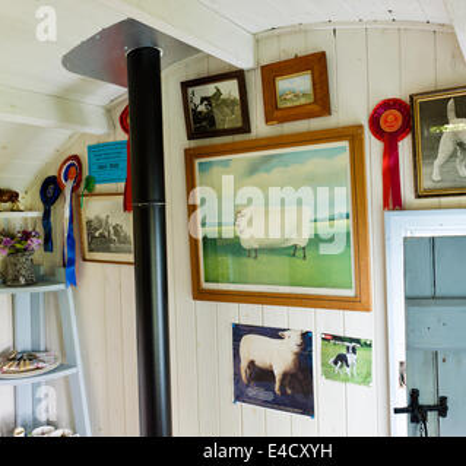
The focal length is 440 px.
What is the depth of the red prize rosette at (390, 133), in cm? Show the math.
Edge pixels: (389, 97), (389, 210)
True size: about 30.2 cm
Size in the image = 210 - 97 = 113 px
Depth = focal length * true size / size in the image = 440 * 30.2 / 113 = 117.6 cm
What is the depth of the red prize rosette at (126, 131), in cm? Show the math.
Edge pixels: (123, 108), (128, 212)
True size: about 38.5 cm
Size in the image = sqrt((128 - 123)^2 + (212 - 108)^2) = 104 px
Depth = focal length * true size / size in the image = 440 * 38.5 / 104 = 162.9 cm
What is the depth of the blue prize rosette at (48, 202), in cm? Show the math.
Edge pixels: (50, 175), (50, 252)
True size: about 32.3 cm
Size in the image = 252 - 175 = 77 px
Depth = focal length * true size / size in the image = 440 * 32.3 / 77 = 184.6 cm
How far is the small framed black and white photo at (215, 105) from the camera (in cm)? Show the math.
Edge pixels: (183, 109), (248, 101)
True size: about 20.9 cm
Size in the image = sqrt((248 - 183)^2 + (109 - 101)^2) = 65 px
Depth = focal length * true size / size in the image = 440 * 20.9 / 65 = 141.5 cm
